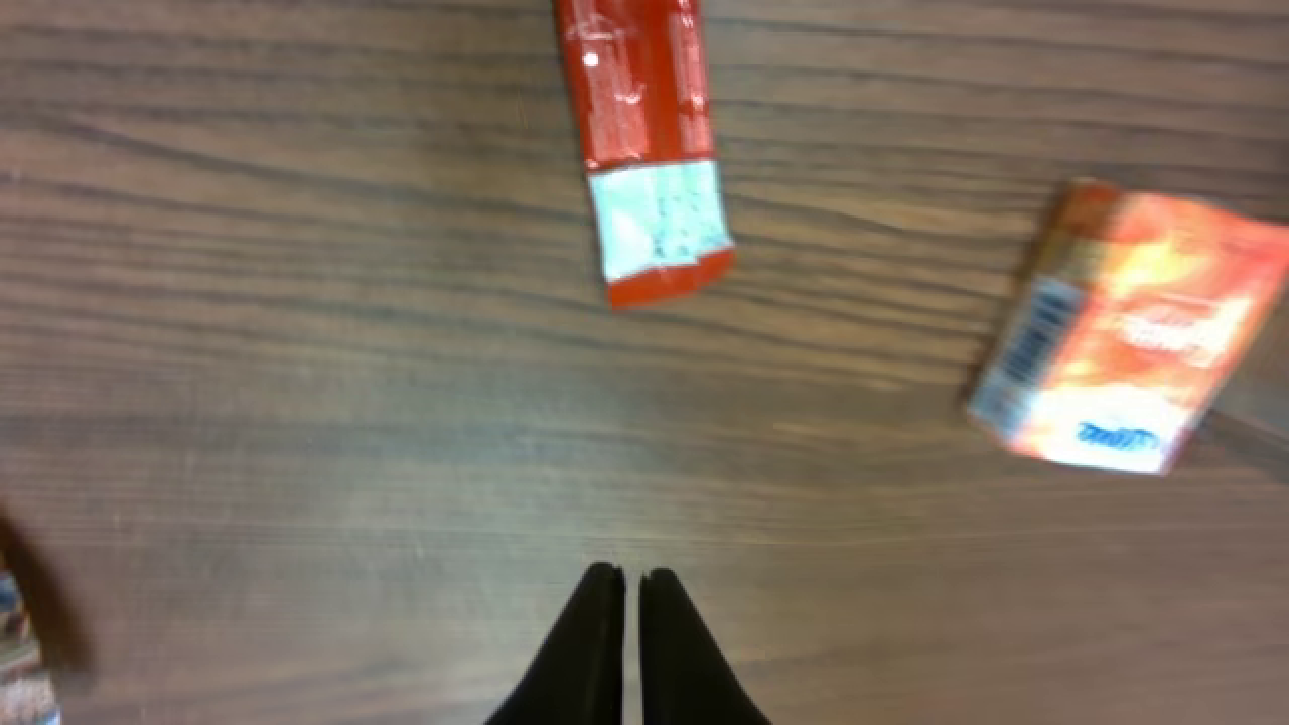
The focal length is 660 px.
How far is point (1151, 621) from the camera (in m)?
0.265
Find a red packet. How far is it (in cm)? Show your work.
Location: (643, 139)
Opposite edges: (583, 154), (714, 132)
Size in the image = sqrt((714 - 583)**2 + (154 - 132)**2) = 133 px
Actual size ~ 3.1 cm
Depth = focal length * actual size / size in the image = 660 * 3.1 / 133 = 15.4 cm
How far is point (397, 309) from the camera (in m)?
0.163
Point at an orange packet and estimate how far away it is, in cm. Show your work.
Location: (1128, 331)
Opposite edges: (1072, 465), (1184, 197)
Size in the image = sqrt((1184 - 1072)**2 + (465 - 197)**2) = 290 px
Actual size ~ 7.4 cm
Depth = focal length * actual size / size in the image = 660 * 7.4 / 290 = 16.8 cm
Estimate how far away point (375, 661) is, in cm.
21.3
